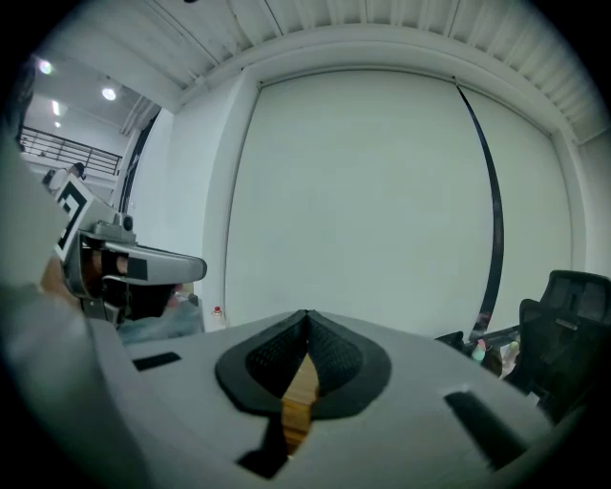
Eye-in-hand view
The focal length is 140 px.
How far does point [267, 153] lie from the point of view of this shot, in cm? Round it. 85 centimeters.
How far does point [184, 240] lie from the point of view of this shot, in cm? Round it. 78 centimeters.
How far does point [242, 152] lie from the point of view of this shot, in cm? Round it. 90 centimeters.
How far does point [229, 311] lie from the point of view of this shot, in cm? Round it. 86 centimeters.
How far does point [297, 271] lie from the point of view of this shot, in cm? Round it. 77 centimeters.
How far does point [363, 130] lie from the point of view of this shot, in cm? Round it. 71 centimeters.
